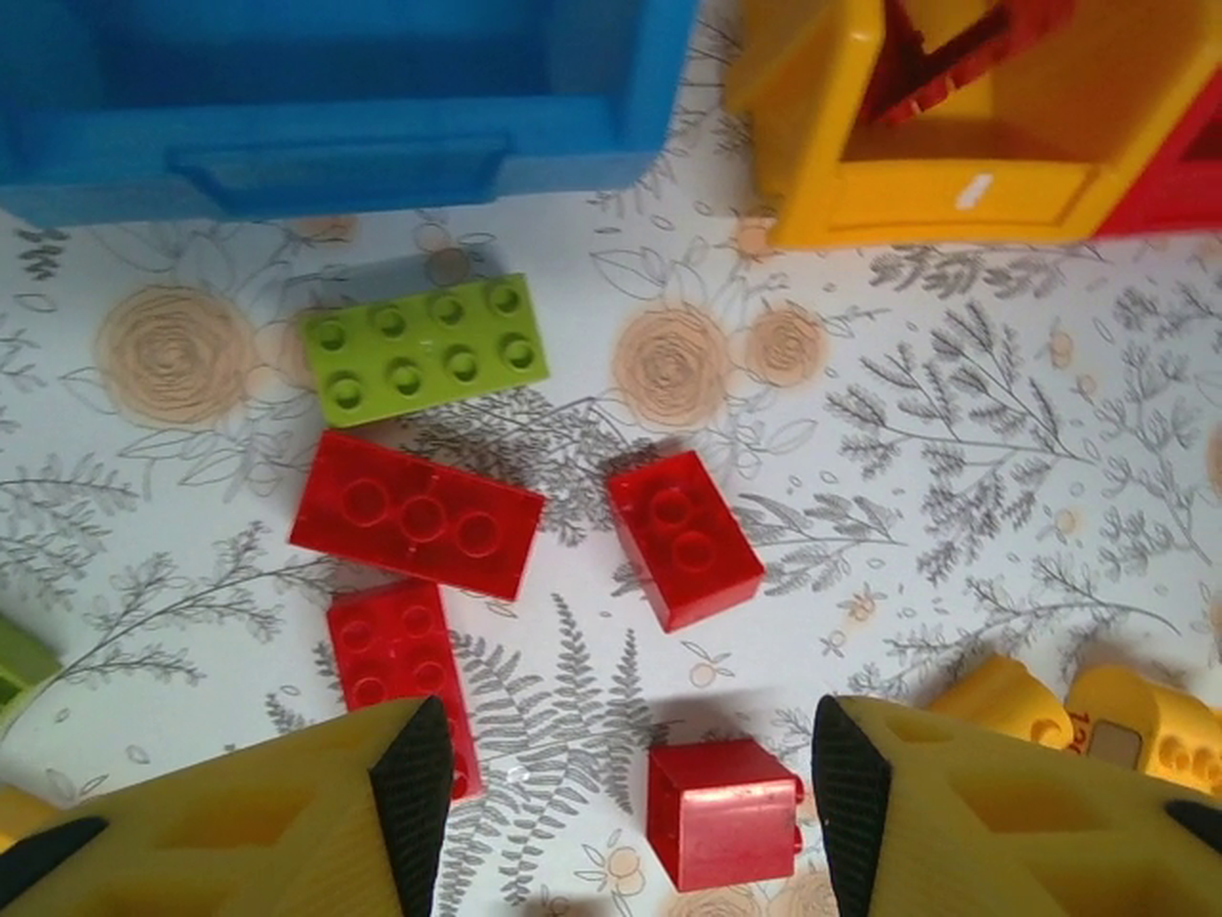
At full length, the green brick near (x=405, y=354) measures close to 62mm.
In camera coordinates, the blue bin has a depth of 160mm.
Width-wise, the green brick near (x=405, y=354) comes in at 31mm.
